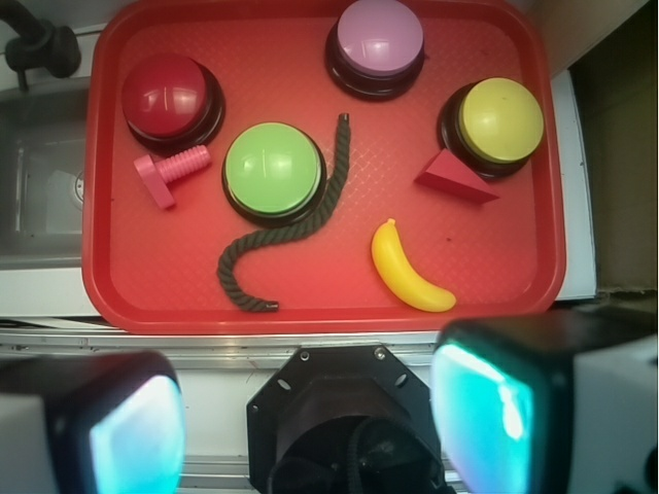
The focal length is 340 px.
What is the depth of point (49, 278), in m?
0.29
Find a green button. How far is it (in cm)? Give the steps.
Location: (273, 160)
Edges: (224, 168), (319, 168)
Apparent size = 319 - 224 = 95 px
True size: about 7.4 cm
Distance from the camera = focal length * true size / apparent size = 340 * 7.4 / 95 = 26.5 cm
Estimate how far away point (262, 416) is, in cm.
27.2
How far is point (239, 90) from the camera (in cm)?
29.9
